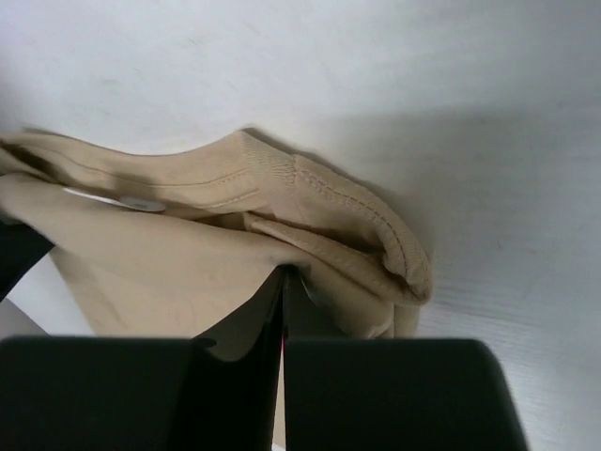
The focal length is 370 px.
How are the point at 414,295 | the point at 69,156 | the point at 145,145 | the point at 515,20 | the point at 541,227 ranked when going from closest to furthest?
the point at 515,20 → the point at 541,227 → the point at 414,295 → the point at 145,145 → the point at 69,156

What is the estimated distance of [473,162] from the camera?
0.333ft

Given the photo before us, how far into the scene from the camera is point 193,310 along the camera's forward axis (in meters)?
0.216

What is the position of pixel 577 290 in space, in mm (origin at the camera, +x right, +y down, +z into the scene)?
(87, 19, 113)

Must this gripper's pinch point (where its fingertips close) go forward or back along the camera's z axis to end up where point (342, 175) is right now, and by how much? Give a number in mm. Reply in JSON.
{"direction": "back", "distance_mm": 25}

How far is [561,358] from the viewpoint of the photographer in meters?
0.135

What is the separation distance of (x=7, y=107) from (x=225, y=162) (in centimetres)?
13.9

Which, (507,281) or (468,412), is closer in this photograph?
(468,412)

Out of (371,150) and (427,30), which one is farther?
(371,150)

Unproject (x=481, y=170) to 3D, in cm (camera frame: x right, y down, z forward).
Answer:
(5.0, -1.7, 10.2)

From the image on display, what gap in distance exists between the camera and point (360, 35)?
0.093 m

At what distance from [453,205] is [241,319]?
72 millimetres

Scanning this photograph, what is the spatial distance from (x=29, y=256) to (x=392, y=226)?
0.204m

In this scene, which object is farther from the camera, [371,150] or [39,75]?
[39,75]

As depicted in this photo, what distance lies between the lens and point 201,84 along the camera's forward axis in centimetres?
12.6

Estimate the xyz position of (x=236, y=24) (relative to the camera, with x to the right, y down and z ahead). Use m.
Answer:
(-0.019, -0.060, 0.106)

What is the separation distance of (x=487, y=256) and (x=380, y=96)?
6.3 centimetres

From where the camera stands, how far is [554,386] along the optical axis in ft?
0.482

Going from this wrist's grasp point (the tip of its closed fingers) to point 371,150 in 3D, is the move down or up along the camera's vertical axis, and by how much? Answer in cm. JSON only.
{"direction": "up", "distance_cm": 4.1}

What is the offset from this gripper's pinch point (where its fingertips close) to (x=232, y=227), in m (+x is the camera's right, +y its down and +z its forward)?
(-0.024, -0.018, 0.013)

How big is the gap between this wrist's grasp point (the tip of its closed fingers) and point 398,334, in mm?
56

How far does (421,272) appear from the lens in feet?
0.421

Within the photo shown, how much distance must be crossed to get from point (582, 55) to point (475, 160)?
3.2 centimetres

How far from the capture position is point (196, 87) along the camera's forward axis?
12.8cm

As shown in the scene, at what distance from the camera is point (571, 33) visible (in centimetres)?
7.5

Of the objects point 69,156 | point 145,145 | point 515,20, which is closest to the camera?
point 515,20

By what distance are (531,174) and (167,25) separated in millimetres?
117
